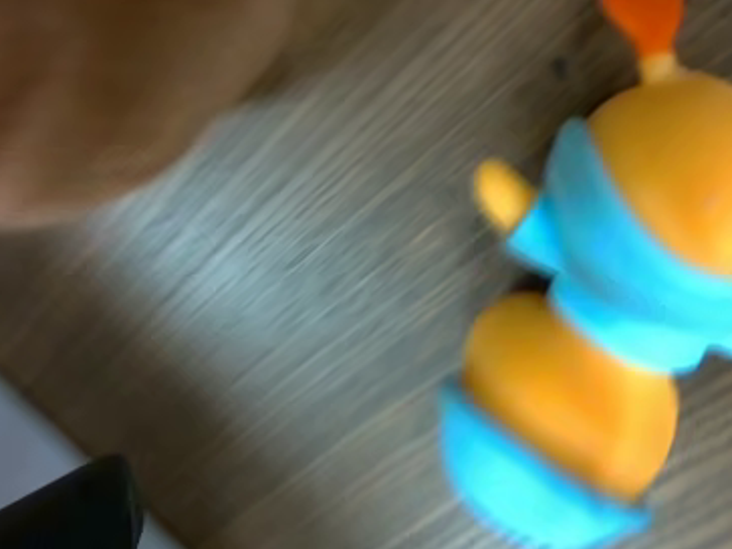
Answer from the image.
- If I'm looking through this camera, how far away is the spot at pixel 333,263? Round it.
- ~18 centimeters.
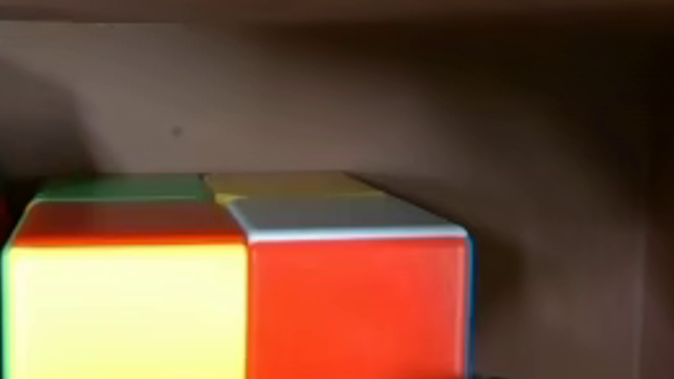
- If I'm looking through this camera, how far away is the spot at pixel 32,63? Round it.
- ~13 centimeters.
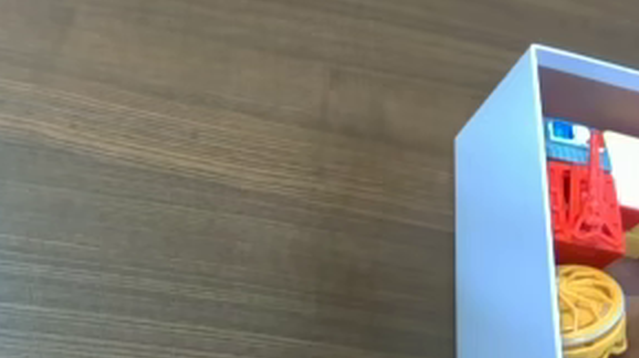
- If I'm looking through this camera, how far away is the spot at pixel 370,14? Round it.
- ~50 centimeters.
